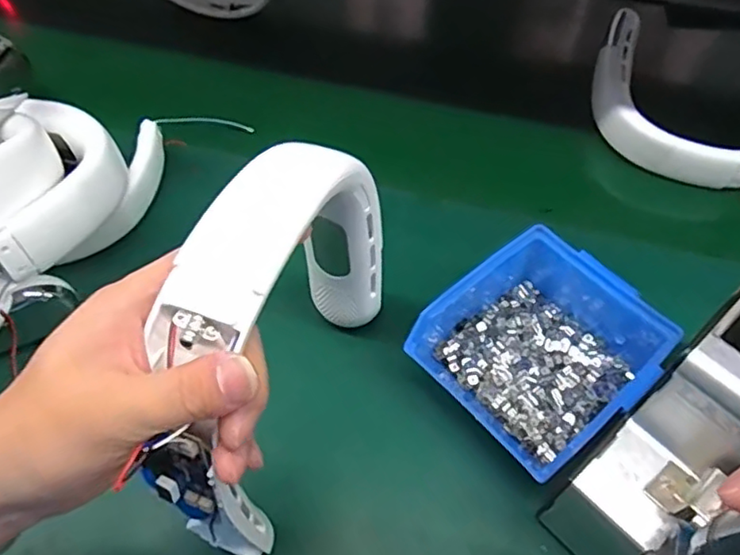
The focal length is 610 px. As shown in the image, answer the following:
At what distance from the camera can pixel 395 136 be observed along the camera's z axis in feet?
1.80

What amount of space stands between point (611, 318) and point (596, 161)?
0.19 metres

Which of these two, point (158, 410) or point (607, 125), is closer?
point (158, 410)

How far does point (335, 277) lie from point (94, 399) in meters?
0.20

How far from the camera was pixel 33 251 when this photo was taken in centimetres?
40.1

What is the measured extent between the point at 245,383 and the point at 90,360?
0.187ft

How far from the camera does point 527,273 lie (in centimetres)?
46.5

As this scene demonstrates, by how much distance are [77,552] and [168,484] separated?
0.544 feet

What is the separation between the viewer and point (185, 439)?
9.46 inches

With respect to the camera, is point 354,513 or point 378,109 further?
point 378,109

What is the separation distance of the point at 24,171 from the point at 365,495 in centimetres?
30.6

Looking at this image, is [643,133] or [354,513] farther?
[643,133]

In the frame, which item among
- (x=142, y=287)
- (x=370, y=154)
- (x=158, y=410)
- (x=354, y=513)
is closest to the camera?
(x=158, y=410)

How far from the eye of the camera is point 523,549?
36.6 centimetres

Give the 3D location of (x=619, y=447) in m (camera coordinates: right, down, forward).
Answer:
(0.133, 0.091, 0.320)

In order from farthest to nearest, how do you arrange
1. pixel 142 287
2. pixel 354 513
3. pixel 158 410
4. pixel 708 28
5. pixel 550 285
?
pixel 708 28, pixel 550 285, pixel 354 513, pixel 142 287, pixel 158 410

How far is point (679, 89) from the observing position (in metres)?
0.85

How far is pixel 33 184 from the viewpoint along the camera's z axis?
15.74 inches

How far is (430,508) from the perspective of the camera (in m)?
0.39

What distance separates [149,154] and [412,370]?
0.28 m

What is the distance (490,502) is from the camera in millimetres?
383

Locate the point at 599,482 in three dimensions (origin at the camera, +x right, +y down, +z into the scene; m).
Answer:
(0.119, 0.106, 0.311)

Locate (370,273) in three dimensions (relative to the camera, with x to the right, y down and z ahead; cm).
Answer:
(0.0, -0.2, 39.5)
